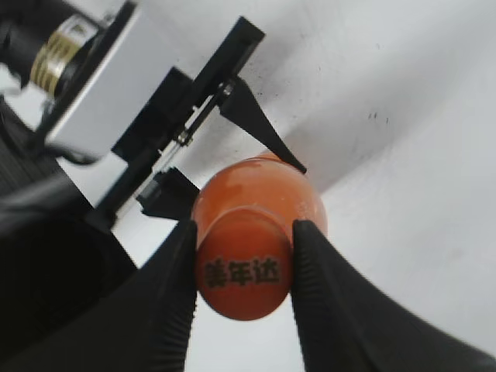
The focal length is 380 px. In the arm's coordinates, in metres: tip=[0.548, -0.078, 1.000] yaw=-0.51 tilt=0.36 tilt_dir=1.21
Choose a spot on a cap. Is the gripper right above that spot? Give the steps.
Cap: at (244, 271)
Where the gripper would land: (246, 251)
Offset right in the image: about 0.000 m
Offset up in the image: about -0.002 m
Image right, in the arm's axes = (cos(yaw), sin(yaw)) = (cos(-0.51), sin(-0.51)) = (0.873, -0.488)
Image up, in the arm's axes = (-sin(yaw), cos(yaw)) = (0.488, 0.873)
Move = offset right * image right + offset up * image up = 0.000 * (0.873, -0.488) + (-0.002) * (0.488, 0.873) = (-0.001, -0.002) m
Target = tip + move = (0.548, -0.078) + (-0.001, -0.002) = (0.547, -0.080) m
Length of the move = sqrt((-0.001)^2 + (-0.002)^2) = 0.002 m
Lined up (within 0.02 m)? 0.002 < 0.02, so yes
